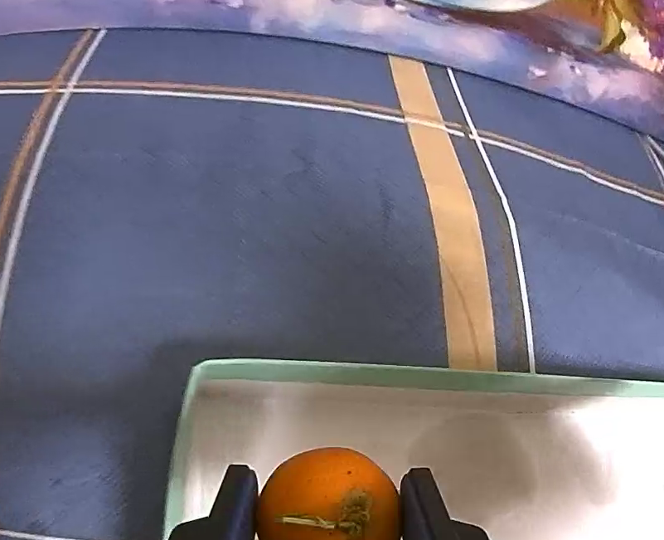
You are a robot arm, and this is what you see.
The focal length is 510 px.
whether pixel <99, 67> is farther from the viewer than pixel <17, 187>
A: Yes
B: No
A

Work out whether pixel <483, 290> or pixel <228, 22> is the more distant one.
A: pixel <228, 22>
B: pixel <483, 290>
A

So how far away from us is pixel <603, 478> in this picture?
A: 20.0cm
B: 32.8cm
A

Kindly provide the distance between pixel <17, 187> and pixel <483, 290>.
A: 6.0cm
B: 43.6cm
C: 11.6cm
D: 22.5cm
D

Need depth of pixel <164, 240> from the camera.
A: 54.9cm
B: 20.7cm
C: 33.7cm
B

